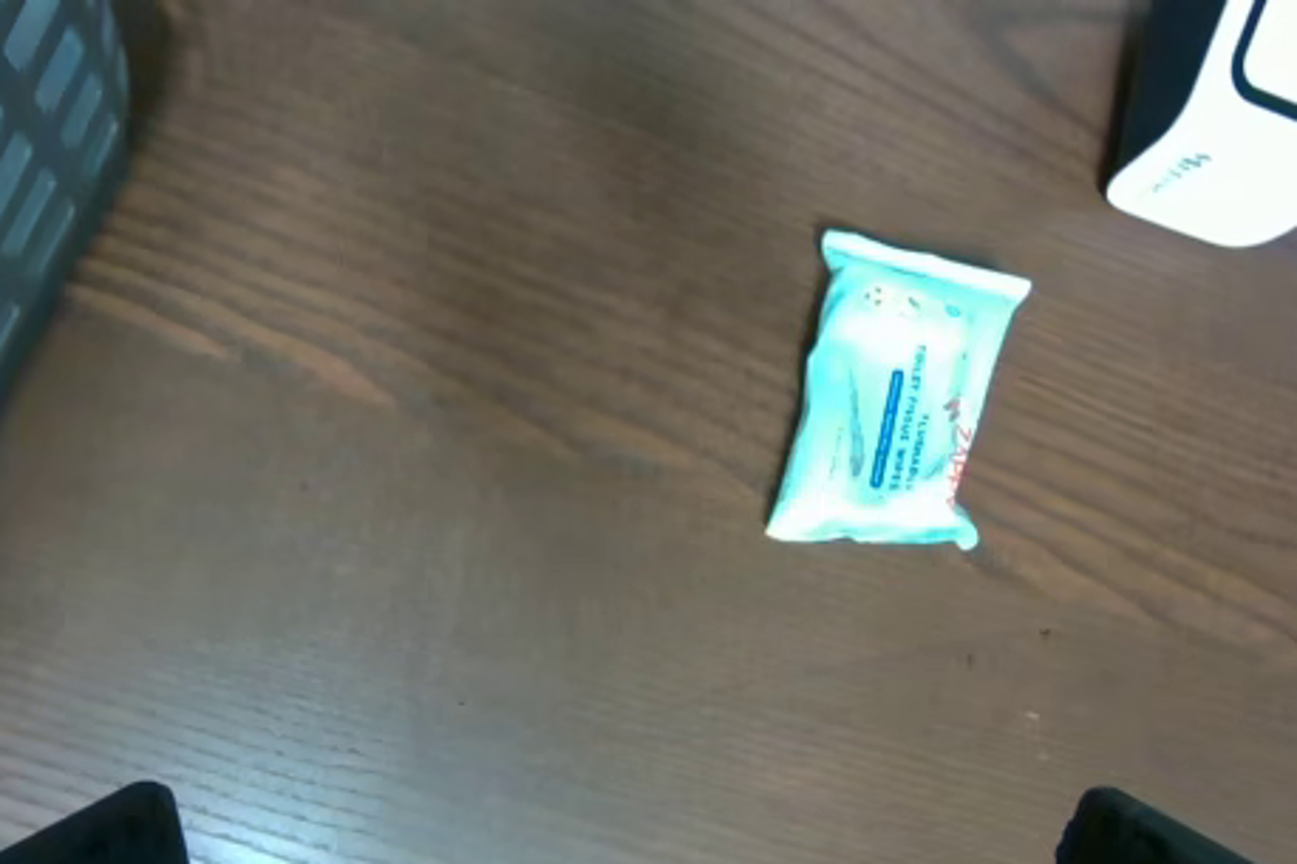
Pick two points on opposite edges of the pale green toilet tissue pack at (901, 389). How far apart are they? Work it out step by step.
Actual size ≈ 12.1 cm
Endpoints: (873, 542), (927, 256)
Size in the image = √((927 - 873)² + (542 - 256)²) = 291 px
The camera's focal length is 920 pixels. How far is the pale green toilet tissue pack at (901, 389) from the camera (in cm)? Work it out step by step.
Depth = focal length × actual size / size in the image = 920 × 12.1 / 291 = 38.3 cm
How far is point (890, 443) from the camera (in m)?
0.359
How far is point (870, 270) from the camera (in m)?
0.371
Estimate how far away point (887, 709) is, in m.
0.386
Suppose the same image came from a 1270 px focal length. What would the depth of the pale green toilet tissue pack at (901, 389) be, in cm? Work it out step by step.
Depth = focal length × actual size / size in the image = 1270 × 12.1 / 291 = 52.8 cm
